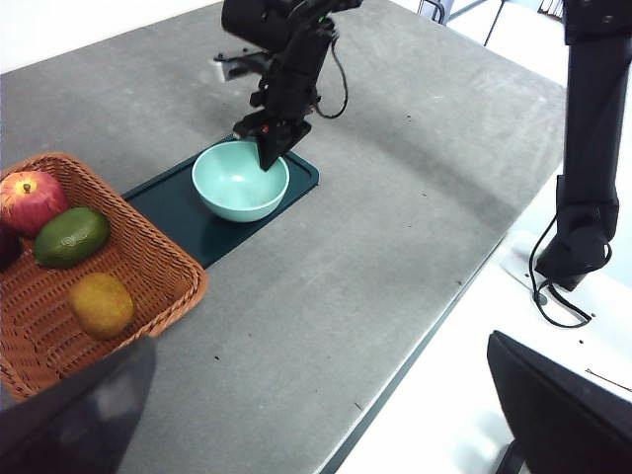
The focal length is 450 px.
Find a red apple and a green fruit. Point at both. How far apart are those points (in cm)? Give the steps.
Red apple: at (32, 195), depth: about 49.4 cm
Green fruit: at (77, 232), depth: about 49.5 cm
Gap across the image: about 6.4 cm
Depth gap = 49.5 - 49.4 = 0.1 cm
Straight-line distance = sqrt(gap across the image^2 + depth gap^2) = sqrt(6.4^2 + 0.1^2) = 6.4 cm
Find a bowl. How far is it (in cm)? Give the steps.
Position in the image: (242, 193)
Edges: (197, 158), (279, 203)
Apparent span = sqrt((279 - 197)^2 + (203 - 158)^2) = 94 px
Real span: about 12.3 cm
Depth = focal length * real span / apparent span = 450 * 12.3 / 94 = 58.9 cm
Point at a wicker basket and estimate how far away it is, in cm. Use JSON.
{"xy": [44, 346], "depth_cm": 46.0}
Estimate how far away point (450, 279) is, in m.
0.595
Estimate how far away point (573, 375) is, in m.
0.095
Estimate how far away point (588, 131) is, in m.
0.484
